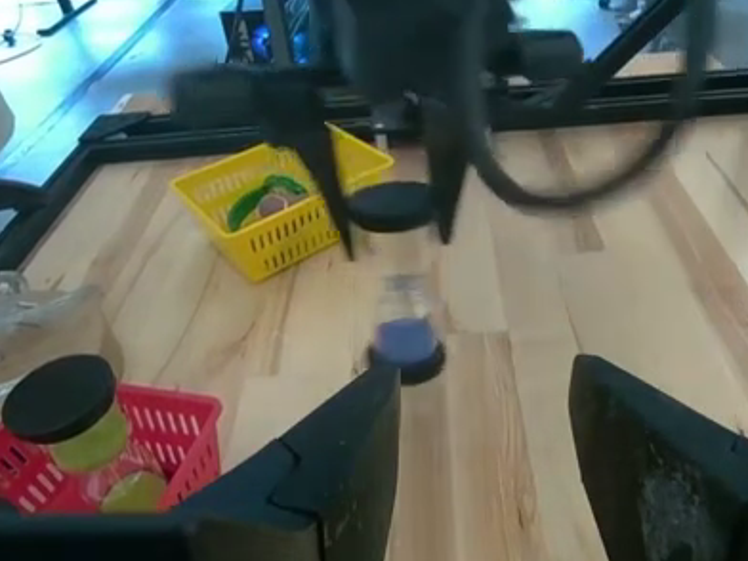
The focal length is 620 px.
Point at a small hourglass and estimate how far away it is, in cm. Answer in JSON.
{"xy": [390, 208], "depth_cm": 29.8}
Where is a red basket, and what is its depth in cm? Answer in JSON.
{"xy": [8, 470], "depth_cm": 31.6}
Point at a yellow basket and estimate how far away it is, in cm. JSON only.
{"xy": [292, 233], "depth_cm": 47.6}
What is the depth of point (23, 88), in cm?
316.5
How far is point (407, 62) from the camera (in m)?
0.220
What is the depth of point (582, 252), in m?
0.484
